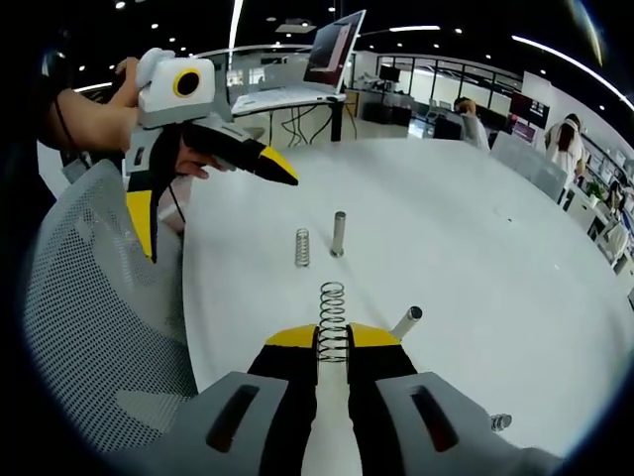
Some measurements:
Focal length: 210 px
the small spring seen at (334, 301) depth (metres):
0.203
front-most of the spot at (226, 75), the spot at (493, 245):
spot at (493, 245)
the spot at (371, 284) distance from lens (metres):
0.221
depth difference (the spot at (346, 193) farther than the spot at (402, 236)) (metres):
0.079
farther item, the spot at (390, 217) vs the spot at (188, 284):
spot at (390, 217)
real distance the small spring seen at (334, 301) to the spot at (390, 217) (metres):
0.172
